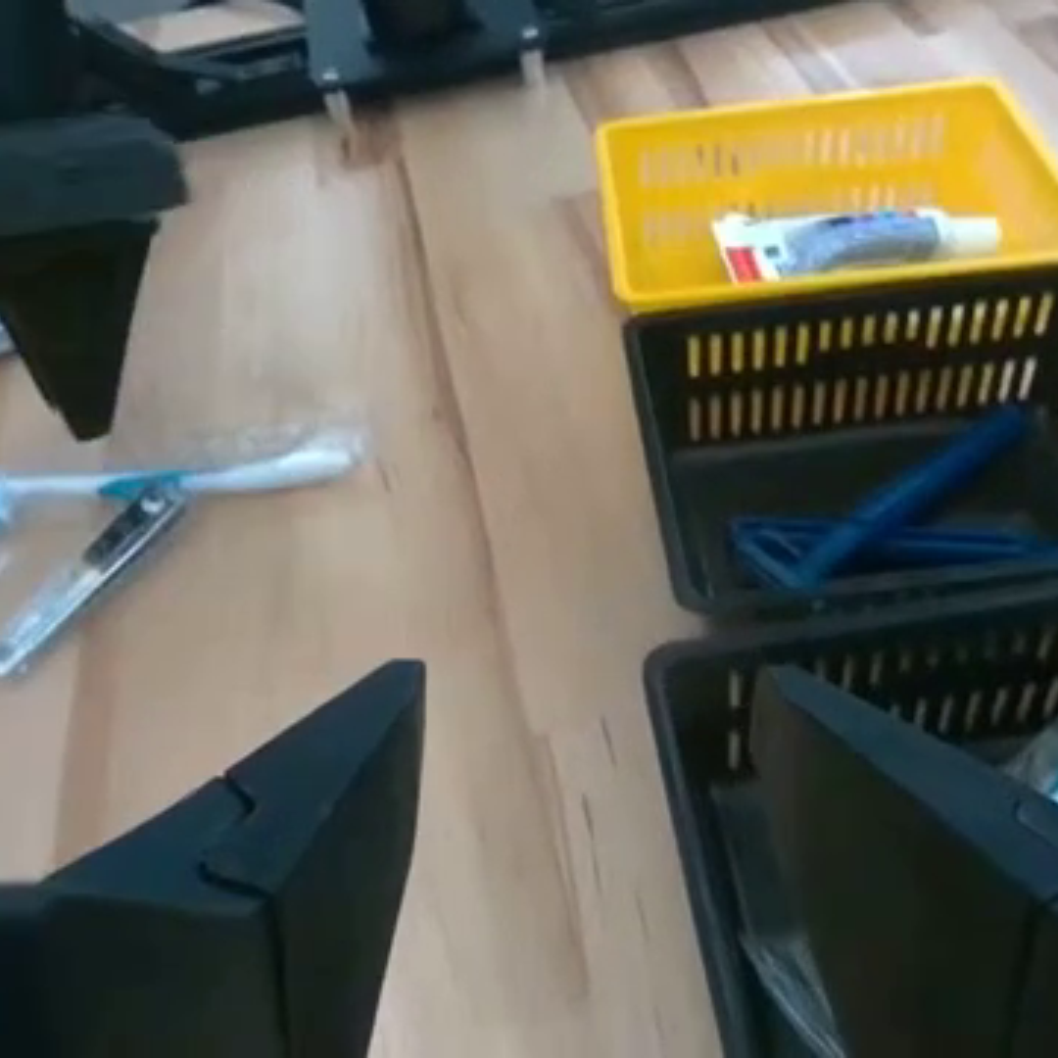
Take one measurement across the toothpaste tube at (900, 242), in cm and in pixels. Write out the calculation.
Real span ≈ 9.9 cm
Endpoints: (722, 249), (1001, 239)
Span in pixels = √((1001 - 722)² + (249 - 239)²) = 279 px
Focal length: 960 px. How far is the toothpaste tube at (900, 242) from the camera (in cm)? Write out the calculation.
Distance from the camera = focal length · real span / span in pixels = 960 · 9.9 / 279 = 34.1 cm
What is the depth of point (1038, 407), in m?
0.32
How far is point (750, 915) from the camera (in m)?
0.23
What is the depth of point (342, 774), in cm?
7.5
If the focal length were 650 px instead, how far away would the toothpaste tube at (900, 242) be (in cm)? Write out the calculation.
Distance from the camera = focal length · real span / span in pixels = 650 · 9.9 / 279 = 23.1 cm
